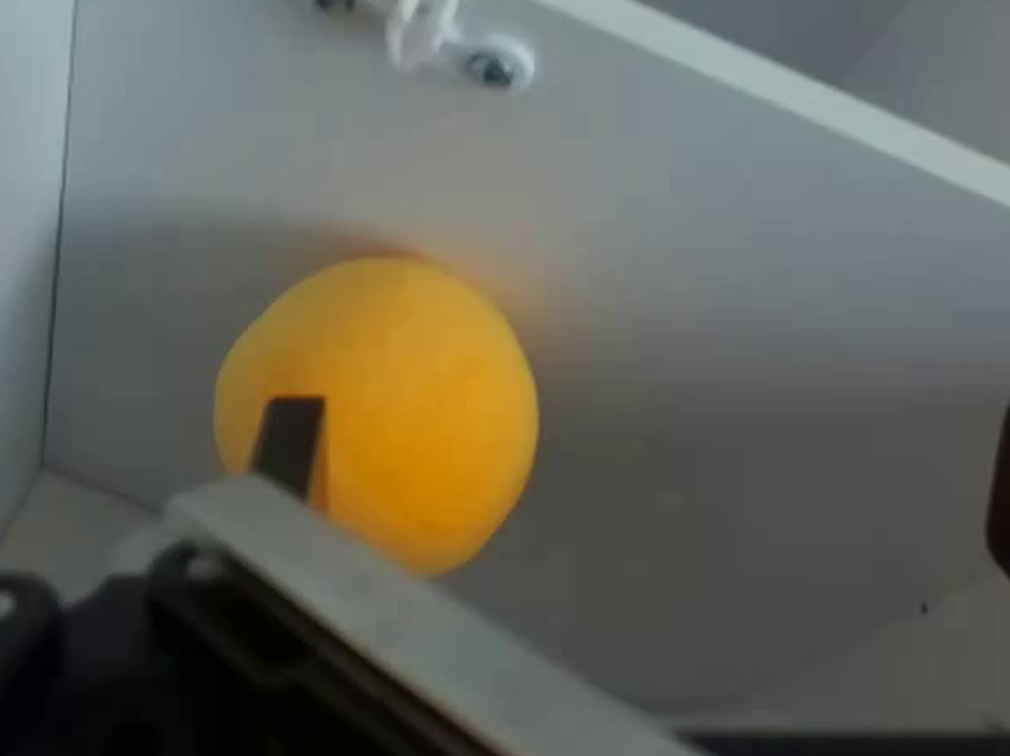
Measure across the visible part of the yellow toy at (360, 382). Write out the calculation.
Real size ≈ 6.4 cm
Edge pixels: (250, 323), (531, 474)
Size in pixels = √((531 − 250)² + (474 − 323)²) = 319 px
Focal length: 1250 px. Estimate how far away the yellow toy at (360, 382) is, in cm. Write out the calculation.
Distance from the camera = focal length × real size ÷ size in pixels = 1250 × 6.4 ÷ 319 = 25.1 cm
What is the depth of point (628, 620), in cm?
37.6
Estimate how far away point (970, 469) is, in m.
0.268
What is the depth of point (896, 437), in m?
0.266
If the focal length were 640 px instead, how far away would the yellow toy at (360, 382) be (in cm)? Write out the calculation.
Distance from the camera = focal length × real size ÷ size in pixels = 640 × 6.4 ÷ 319 = 12.8 cm
